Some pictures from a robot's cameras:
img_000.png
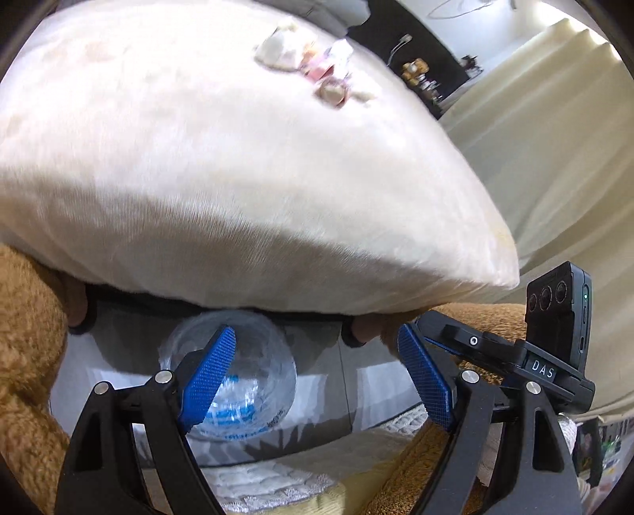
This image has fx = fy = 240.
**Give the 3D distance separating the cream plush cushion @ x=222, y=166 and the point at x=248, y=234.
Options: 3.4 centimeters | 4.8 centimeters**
4.8 centimeters

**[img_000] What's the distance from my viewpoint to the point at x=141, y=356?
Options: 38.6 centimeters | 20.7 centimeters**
38.6 centimeters

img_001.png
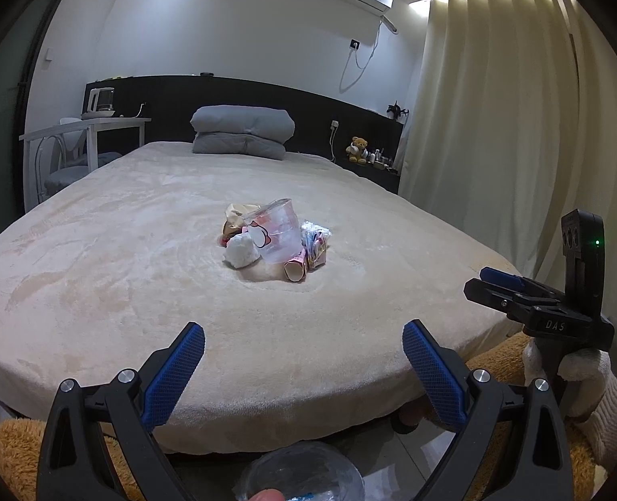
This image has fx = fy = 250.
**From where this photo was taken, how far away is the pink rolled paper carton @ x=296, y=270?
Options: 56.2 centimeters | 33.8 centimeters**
33.8 centimeters

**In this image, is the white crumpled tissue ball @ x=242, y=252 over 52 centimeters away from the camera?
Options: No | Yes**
No

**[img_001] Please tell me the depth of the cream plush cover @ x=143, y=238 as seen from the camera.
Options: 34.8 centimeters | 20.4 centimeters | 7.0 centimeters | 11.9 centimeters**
34.8 centimeters

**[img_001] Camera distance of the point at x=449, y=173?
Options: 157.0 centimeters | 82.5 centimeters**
157.0 centimeters

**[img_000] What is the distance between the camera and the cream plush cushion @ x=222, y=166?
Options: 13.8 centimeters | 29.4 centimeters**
13.8 centimeters

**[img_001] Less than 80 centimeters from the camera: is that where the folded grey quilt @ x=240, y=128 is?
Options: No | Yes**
No

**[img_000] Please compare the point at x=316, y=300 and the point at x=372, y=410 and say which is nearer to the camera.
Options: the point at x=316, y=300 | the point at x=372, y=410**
the point at x=316, y=300

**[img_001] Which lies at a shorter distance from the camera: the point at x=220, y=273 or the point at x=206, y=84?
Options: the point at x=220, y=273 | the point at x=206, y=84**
the point at x=220, y=273

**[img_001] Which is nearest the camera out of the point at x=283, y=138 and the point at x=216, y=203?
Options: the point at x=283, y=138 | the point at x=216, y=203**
the point at x=216, y=203

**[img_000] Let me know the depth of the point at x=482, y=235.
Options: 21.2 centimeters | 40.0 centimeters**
40.0 centimeters

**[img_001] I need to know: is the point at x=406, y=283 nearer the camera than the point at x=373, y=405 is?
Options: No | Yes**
No

